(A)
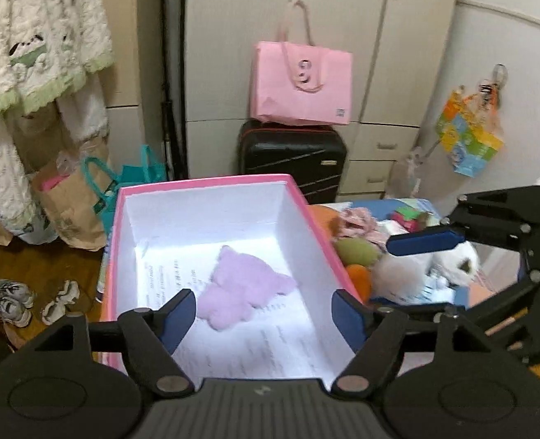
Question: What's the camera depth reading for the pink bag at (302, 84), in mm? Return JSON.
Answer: {"answer_mm": 913}

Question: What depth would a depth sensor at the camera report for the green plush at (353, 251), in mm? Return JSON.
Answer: {"answer_mm": 399}

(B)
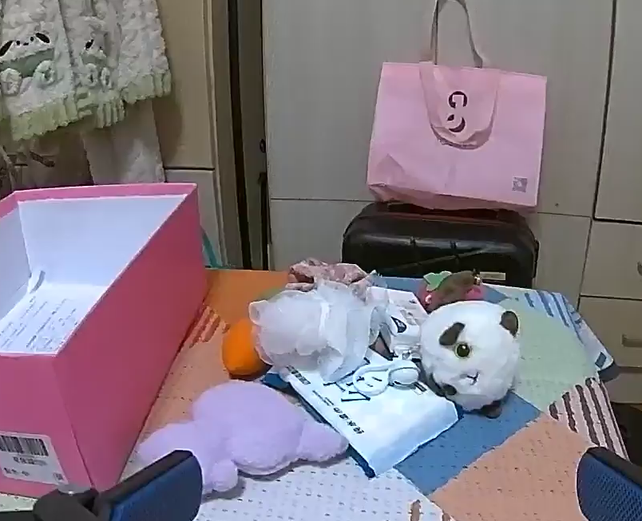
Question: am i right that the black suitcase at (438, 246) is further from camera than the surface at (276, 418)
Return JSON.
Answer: {"answer": true}

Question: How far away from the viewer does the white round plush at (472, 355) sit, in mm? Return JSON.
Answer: {"answer_mm": 387}

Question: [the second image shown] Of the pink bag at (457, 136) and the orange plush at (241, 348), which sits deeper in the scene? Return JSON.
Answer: {"answer": "pink bag"}

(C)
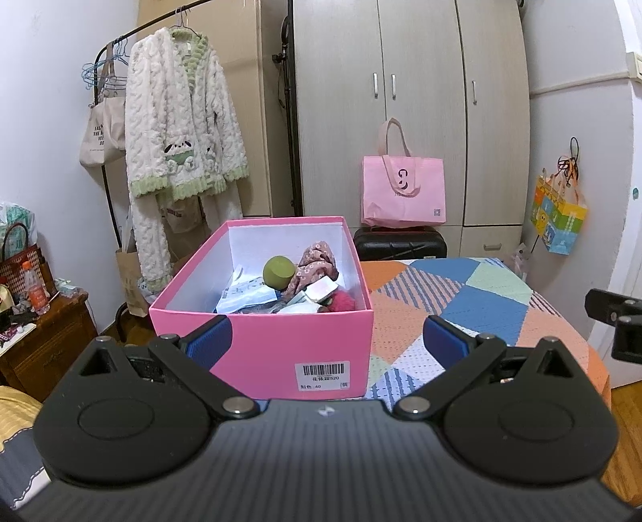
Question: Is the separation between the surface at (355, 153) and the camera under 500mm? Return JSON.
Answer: {"answer": false}

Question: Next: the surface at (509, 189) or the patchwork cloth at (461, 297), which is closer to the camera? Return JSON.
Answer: {"answer": "patchwork cloth at (461, 297)"}

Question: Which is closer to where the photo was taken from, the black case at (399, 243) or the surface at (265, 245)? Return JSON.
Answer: {"answer": "surface at (265, 245)"}

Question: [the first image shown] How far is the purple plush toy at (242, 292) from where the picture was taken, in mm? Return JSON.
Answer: {"answer_mm": 334}

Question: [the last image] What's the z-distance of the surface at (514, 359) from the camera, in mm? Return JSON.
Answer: {"answer_mm": 75}

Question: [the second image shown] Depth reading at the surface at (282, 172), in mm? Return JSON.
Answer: {"answer_mm": 1275}

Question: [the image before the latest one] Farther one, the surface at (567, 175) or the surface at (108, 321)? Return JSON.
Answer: {"answer": "surface at (567, 175)"}

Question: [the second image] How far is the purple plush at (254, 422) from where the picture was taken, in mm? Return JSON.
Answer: {"answer_mm": 367}

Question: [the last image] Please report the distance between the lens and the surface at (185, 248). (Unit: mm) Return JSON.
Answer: {"answer_mm": 1423}

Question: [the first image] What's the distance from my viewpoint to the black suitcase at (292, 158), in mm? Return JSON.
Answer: {"answer_mm": 968}

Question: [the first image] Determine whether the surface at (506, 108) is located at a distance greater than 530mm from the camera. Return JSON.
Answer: {"answer": true}

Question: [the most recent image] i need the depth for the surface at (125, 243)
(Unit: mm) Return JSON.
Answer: {"answer_mm": 1227}

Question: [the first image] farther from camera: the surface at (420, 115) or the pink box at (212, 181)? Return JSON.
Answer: {"answer": "surface at (420, 115)"}

